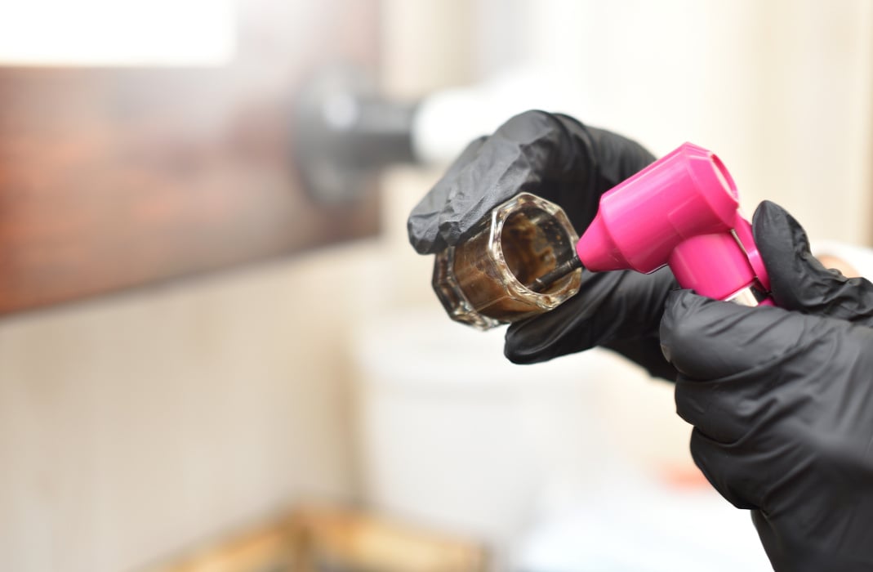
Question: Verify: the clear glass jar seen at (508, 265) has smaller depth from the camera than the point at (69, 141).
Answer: yep

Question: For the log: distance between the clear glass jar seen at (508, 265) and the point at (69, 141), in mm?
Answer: I'd say 168 millimeters.

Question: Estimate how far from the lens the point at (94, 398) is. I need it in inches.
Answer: It's 20.5 inches away.

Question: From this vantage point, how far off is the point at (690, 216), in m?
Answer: 0.316 meters.

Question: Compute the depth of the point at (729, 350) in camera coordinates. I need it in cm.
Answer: About 31.5 centimeters from the camera.

